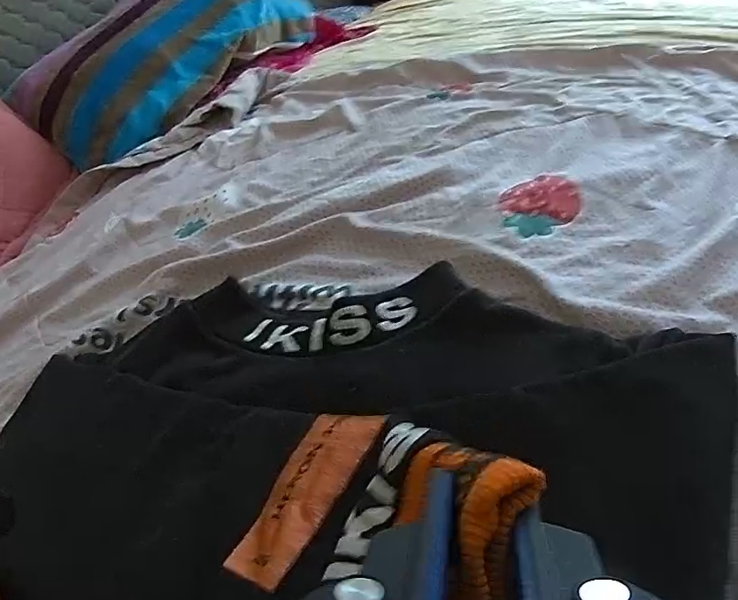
Q: Which is nearer to the camera, would you say: the spot at pixel [607, 216] or the orange ribbed cuff at [475, 551]? Return JSON.
A: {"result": "orange ribbed cuff at [475, 551]"}
Q: How far is the spot at pixel [709, 462] away from the orange ribbed cuff at [475, 551], in meters? Return JSON.
A: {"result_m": 0.111}
Q: Work out how far the spot at pixel [709, 462] is from the camera's viewpoint. Report lengths in meters. Return JSON.
A: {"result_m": 0.151}
